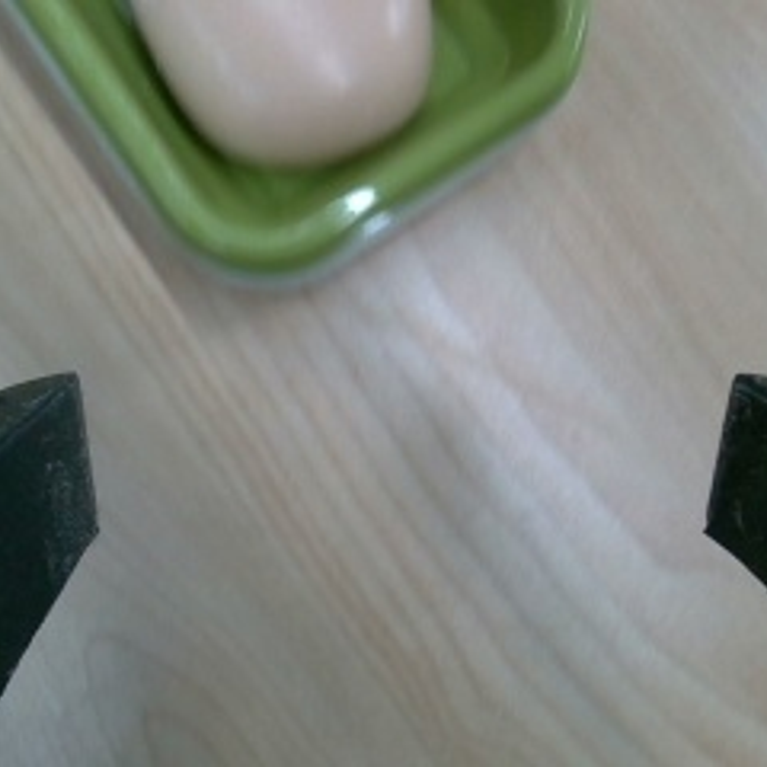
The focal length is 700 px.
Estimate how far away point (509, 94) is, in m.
0.130
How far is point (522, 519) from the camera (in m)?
0.165
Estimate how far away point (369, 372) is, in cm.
16.1
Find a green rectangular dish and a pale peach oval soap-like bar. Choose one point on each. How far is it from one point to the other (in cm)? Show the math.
Green rectangular dish: pixel (273, 225), depth ≈ 12.6 cm
Pale peach oval soap-like bar: pixel (295, 75), depth ≈ 12.7 cm
Gap across the image ≈ 2.8 cm
Depth gap = 12.7 - 12.6 = 0.1 cm
Straight-line distance = √(gap across the image² + depth gap²) = √(2.8² + 0.1²) = 2.8 cm
